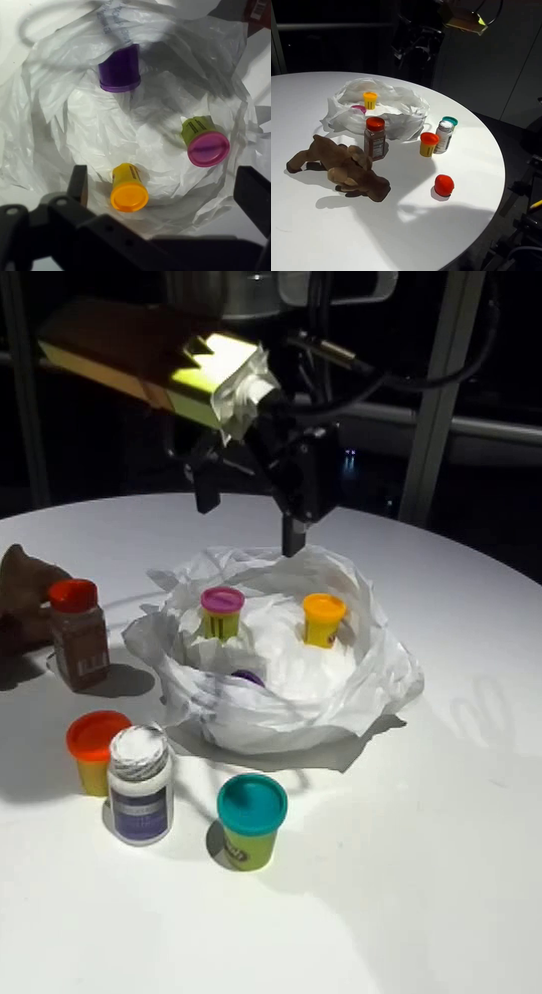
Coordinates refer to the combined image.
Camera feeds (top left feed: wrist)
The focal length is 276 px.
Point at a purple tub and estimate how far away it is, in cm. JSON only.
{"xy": [119, 69], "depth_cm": 28.4}
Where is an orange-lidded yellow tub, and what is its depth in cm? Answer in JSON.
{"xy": [128, 186], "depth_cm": 36.0}
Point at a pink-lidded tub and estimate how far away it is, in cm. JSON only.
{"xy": [204, 141], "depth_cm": 33.3}
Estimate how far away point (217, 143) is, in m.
0.336
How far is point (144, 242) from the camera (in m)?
0.086
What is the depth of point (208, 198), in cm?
40.4
